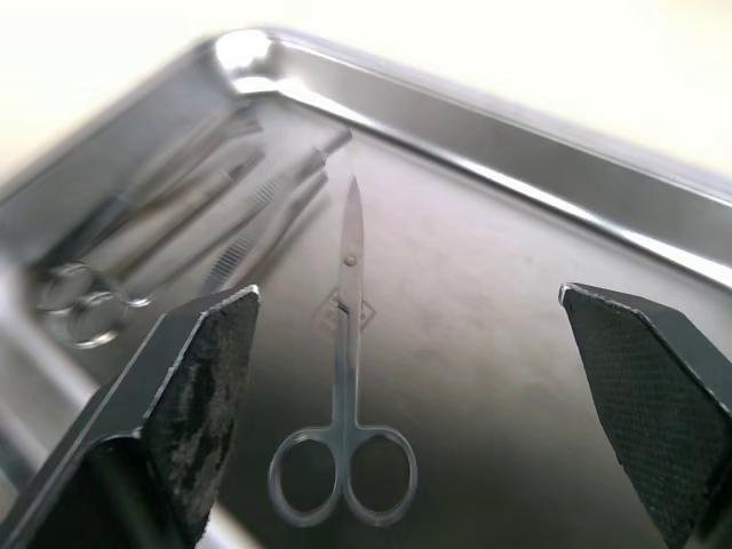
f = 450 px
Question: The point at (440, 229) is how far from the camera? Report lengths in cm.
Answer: 19.2 centimetres.

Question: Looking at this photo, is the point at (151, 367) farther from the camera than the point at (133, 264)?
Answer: No.

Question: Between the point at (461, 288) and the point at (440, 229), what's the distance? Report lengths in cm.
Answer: 3.0 centimetres.

